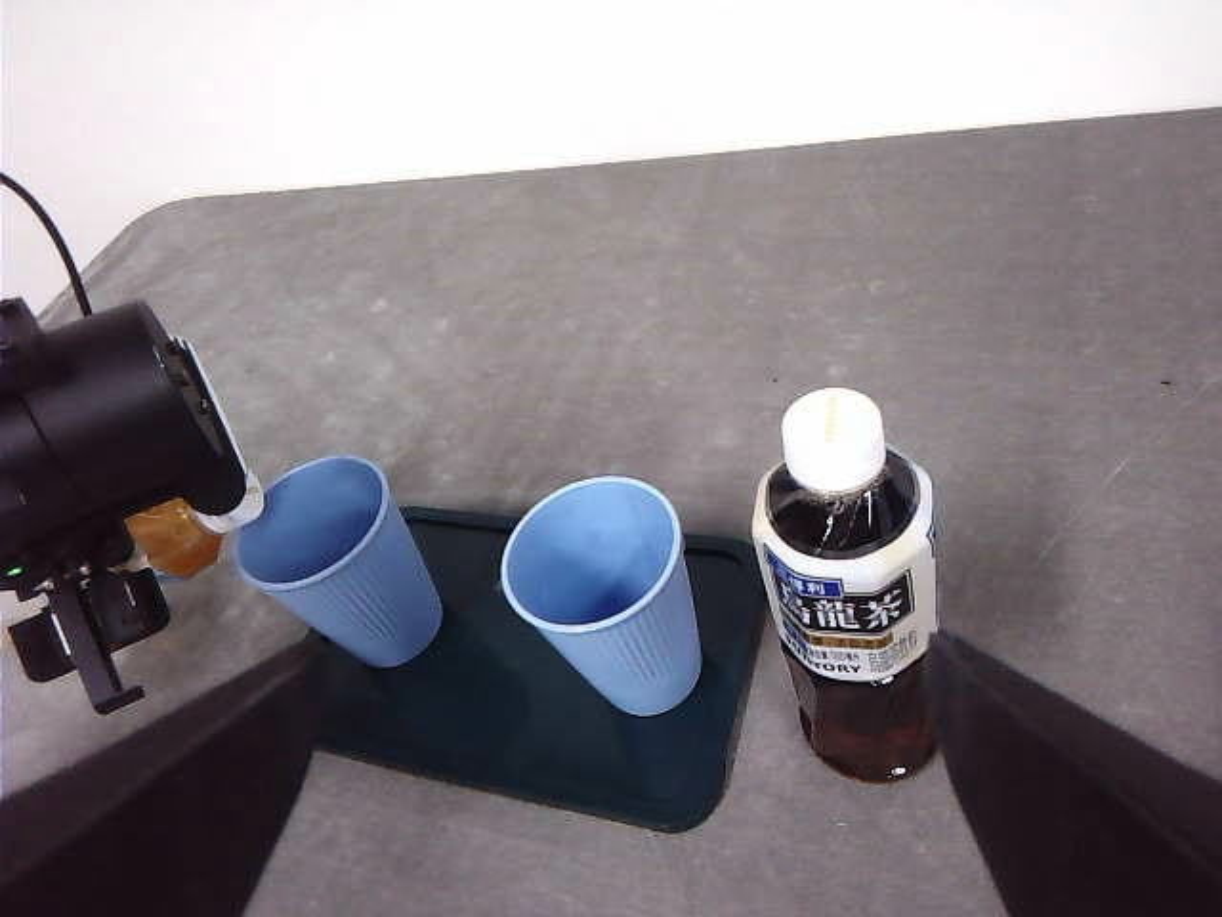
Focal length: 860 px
gripper aperture needed for the white cap at pixel (x=833, y=425)? Tell me briefly. -> Around 1.2 inches, I'd say.
Depth reading at the bottle at pixel (x=842, y=526)? Tell me briefly. -> 10.7 inches, roughly.
Estimate the distance from the camera to the blue cup at pixel (x=371, y=616). Tell me briefly. -> Roughly 17.5 inches from the viewpoint.
